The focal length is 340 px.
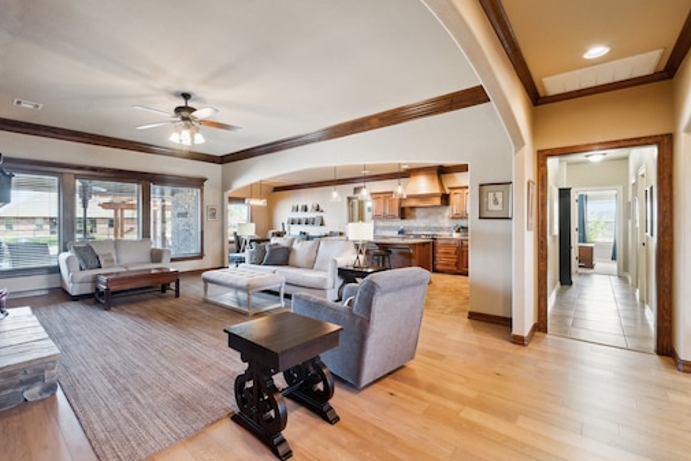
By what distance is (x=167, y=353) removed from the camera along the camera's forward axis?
314 centimetres

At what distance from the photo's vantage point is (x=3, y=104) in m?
4.27

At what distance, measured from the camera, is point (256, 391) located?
2.07m

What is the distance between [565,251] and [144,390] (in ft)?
24.7

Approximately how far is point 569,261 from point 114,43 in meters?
8.12

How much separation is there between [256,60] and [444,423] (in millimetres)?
3427

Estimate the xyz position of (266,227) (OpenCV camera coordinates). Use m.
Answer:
(-3.11, -0.13, 12.77)

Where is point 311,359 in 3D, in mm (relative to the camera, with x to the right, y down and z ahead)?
(-239, 842, 2251)

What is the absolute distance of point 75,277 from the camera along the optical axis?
15.8 feet

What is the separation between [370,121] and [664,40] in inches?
127

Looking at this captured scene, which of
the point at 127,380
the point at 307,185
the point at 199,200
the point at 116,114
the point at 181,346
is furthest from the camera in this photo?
the point at 307,185

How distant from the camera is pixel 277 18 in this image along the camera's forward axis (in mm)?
2546

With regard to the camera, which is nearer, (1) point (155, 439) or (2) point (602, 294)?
(1) point (155, 439)

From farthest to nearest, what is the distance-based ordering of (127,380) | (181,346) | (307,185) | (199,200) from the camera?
(307,185), (199,200), (181,346), (127,380)

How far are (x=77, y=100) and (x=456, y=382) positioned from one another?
549 cm

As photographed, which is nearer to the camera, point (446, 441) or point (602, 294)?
point (446, 441)

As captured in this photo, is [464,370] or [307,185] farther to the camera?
[307,185]

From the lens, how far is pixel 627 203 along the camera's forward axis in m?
7.29

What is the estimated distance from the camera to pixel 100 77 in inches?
137

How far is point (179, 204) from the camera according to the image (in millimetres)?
7431

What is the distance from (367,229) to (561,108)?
8.75ft

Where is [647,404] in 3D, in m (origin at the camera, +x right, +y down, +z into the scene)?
(2.12, 1.22, 2.61)

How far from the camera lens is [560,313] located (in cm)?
494
